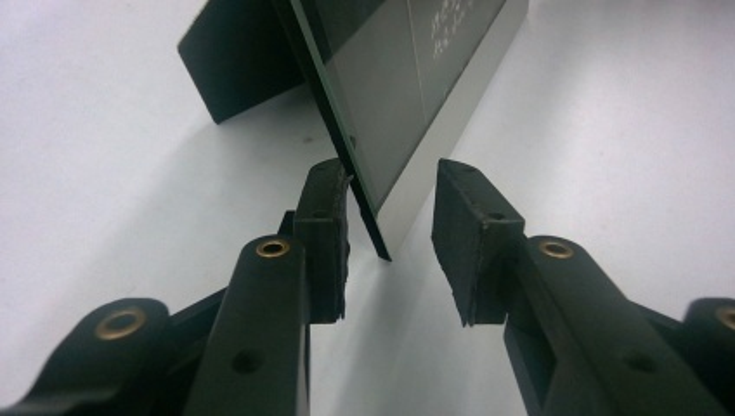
how far away is point (390, 82) from the black back stand at (234, 59)
A) 15.7 centimeters
B) 9.0 centimeters
C) 5.2 centimeters
Answer:
B
Checking: how far is the black back stand at (234, 59) from my camera right now?
A) 28.2 centimeters
B) 15.1 centimeters
Answer:
B
Depth estimate for point (390, 82), please.
A) 28.1 centimeters
B) 9.0 centimeters
C) 15.9 centimeters
D) 49.7 centimeters
Answer:
B
